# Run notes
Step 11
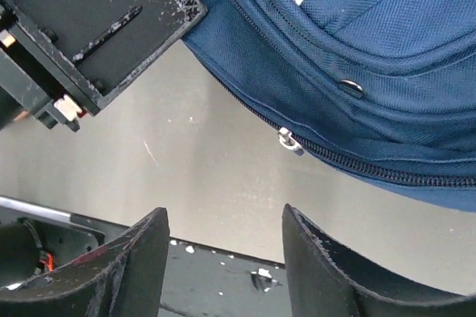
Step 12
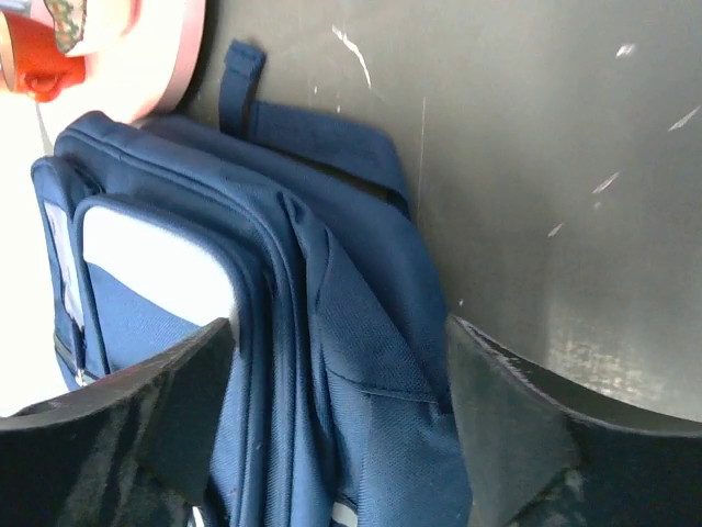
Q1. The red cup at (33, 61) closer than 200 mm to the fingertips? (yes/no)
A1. No

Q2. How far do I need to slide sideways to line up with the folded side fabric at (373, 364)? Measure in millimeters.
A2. Right: 11 mm

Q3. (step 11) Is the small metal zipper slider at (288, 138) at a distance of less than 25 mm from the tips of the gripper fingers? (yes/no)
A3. No

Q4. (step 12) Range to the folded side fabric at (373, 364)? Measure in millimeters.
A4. Approx. 137 mm

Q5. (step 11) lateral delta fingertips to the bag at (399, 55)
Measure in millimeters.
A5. Right: 71 mm

